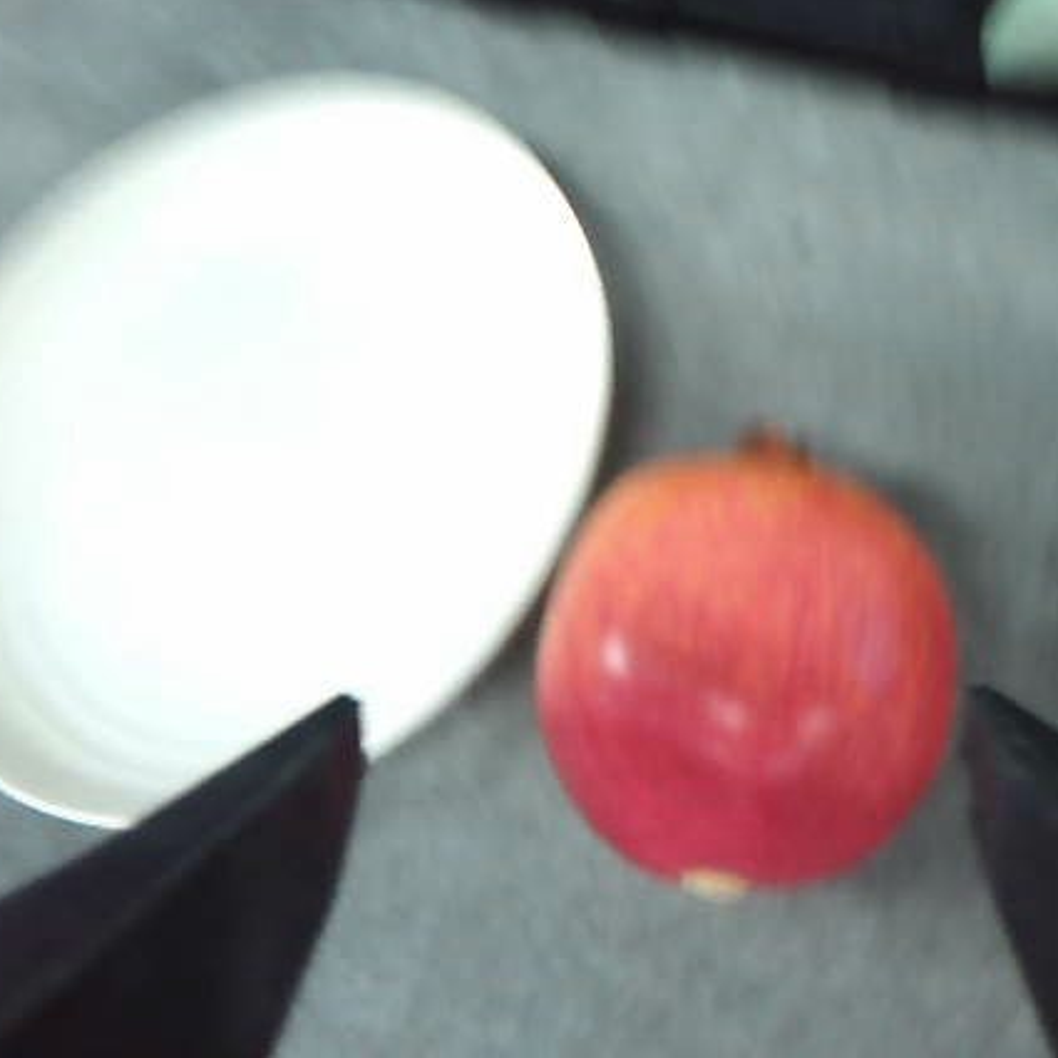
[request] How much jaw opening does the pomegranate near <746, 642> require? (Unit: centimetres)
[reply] About 7.3 centimetres, judging by the image.
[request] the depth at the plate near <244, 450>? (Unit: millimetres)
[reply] Roughly 311 millimetres.
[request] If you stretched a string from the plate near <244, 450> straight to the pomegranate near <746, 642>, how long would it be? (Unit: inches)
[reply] Roughly 7.3 inches.
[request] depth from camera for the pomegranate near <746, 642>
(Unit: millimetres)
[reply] 180 millimetres or so.
